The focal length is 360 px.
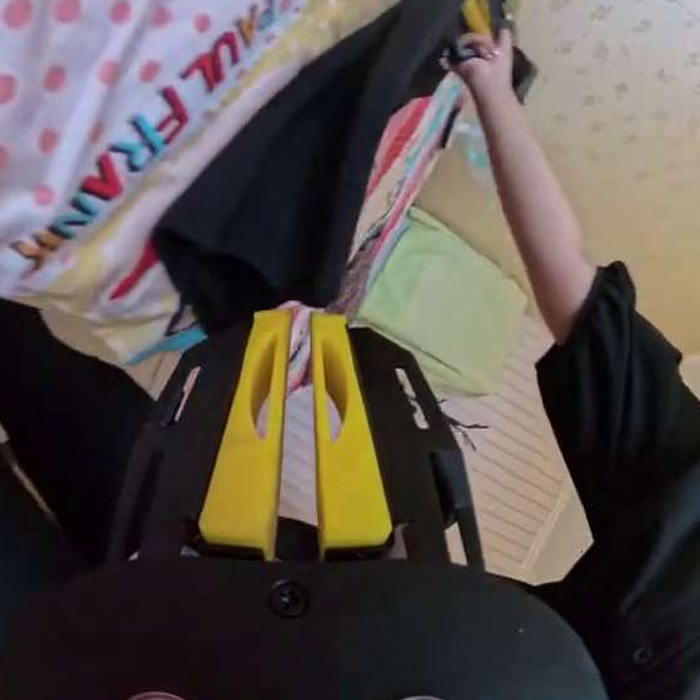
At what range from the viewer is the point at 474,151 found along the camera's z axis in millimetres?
1439

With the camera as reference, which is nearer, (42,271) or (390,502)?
(390,502)

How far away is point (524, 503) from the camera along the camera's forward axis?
2.630 m

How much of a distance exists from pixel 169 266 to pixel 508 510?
10.231ft

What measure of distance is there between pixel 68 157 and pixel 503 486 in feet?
10.234

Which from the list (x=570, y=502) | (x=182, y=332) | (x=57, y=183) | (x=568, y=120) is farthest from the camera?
(x=570, y=502)

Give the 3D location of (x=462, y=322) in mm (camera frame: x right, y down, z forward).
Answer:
(791, -185, 2445)

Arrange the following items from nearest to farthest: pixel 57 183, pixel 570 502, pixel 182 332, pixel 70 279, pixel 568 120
pixel 57 183
pixel 70 279
pixel 182 332
pixel 568 120
pixel 570 502

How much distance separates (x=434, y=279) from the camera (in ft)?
7.908

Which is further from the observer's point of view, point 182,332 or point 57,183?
point 182,332

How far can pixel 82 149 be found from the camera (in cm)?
9.3

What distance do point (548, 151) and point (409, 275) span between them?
1.177 m

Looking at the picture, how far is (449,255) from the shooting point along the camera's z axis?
245.2 cm

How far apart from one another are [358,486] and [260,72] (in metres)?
0.213

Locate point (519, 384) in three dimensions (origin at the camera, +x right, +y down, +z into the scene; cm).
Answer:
(139.1, 29.2, 277.2)

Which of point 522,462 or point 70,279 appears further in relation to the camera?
point 522,462

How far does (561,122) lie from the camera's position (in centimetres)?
134.0

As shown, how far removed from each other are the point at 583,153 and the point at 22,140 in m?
2.083

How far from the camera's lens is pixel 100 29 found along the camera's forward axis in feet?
0.214

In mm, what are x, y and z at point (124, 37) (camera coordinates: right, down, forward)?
(-75, -107, 75)

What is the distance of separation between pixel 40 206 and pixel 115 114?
45 millimetres

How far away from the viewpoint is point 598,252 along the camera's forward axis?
194.8 cm

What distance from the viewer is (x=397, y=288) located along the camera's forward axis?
2356 mm
